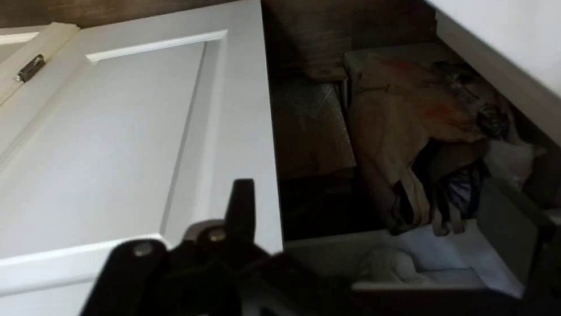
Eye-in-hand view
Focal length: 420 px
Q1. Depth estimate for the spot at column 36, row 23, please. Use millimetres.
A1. 1066

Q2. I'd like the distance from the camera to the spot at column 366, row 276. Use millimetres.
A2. 858

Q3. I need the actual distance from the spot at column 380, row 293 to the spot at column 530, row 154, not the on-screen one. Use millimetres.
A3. 873

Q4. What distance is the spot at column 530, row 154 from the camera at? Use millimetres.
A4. 824

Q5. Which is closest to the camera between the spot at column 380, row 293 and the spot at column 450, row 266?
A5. spot at column 380, row 293

